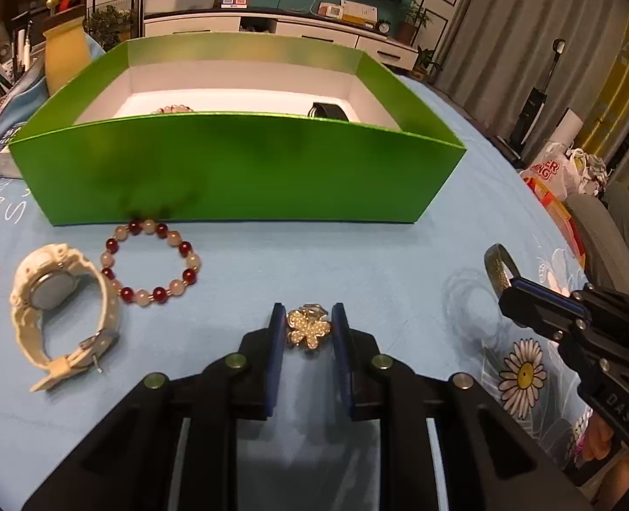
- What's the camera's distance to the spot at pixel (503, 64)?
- 137.4 cm.
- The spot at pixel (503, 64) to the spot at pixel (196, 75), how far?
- 249.4 cm.
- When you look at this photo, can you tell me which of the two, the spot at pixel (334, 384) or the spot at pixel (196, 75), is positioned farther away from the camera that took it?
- The spot at pixel (196, 75).
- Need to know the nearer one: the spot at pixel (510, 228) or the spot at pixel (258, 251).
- The spot at pixel (258, 251).
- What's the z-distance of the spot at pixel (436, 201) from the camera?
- 22.1 cm.
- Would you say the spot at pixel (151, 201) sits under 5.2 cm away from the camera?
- No.
